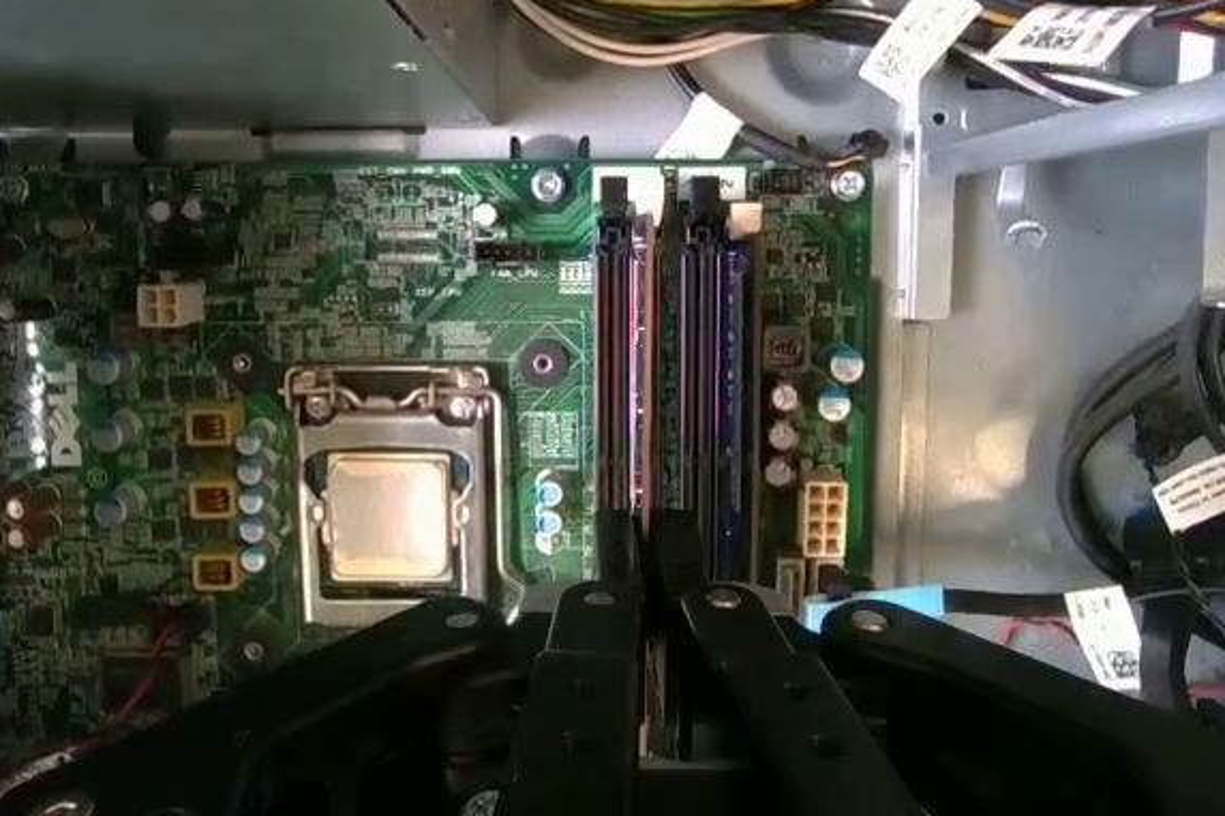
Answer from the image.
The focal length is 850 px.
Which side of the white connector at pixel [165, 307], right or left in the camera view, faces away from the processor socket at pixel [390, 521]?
left

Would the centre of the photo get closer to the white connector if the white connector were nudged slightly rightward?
yes

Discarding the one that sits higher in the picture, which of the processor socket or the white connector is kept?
the processor socket

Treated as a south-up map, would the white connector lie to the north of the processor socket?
no

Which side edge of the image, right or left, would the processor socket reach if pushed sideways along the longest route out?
right

